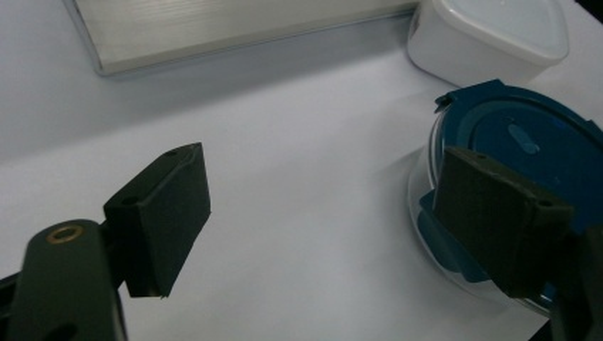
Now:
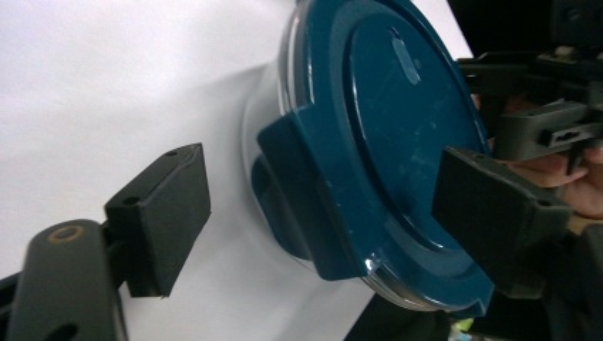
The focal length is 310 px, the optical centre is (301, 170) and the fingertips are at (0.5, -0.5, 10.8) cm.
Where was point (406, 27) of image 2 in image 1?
[531, 114]
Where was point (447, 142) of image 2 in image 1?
[572, 194]
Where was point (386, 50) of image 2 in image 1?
[501, 134]
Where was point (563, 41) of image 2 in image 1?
out of view
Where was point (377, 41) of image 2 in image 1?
[494, 130]
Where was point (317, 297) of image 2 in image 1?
[480, 317]
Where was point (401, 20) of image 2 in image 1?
[528, 109]
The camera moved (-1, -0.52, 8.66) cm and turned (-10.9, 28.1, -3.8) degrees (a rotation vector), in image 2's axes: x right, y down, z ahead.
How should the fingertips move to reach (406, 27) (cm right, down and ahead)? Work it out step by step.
Match in image 1: (531, 114)
Lens distortion: small
Without the rotation = (531, 114) rotated by (10.9, -28.1, 3.8) degrees = (356, 76)
Parallax in x = 356 − 406 = -50 px
Pixels from centre = 356 − 301 = 55 px
Depth = (focal length × move right − pixels from centre × move ahead) ÷ parallax = (310 × (-1) − 55 × 8.66) ÷ (-50) = (-310 − 476.3) ÷ (-50) = -786.3 ÷ (-50) = 15.7 cm
Right of the camera = (x − centre x) × depth ÷ focal length = (406 − 301) × 15.7 ÷ 310 = 5.3 cm
Down from the camera = (y − centre y) × depth ÷ focal length = (27 − 170) × 15.7 ÷ 310 = -7.2 cm
From the fingertips = (right, down, depth) − fingertips = (5.3, -7.2, 15.7) − (0.5, -0.5, 10.8) = (4.8, -6.7, 4.9) cm
Between the fingers? no
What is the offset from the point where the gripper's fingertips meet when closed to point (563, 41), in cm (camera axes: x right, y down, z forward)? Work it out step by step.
Match in image 1: out of view, so can't triangulate
Estimated depth ≈ 20.7 cm
Right of the camera ≈ 17.7 cm
Down from the camera ≈ -8.7 cm
From the fingertips = (right, down, depth) − fingertips = (17.7, -8.7, 20.7) − (0.5, -0.5, 10.8) = (17.2, -8.2, 9.9) cm
Between the fingers? no
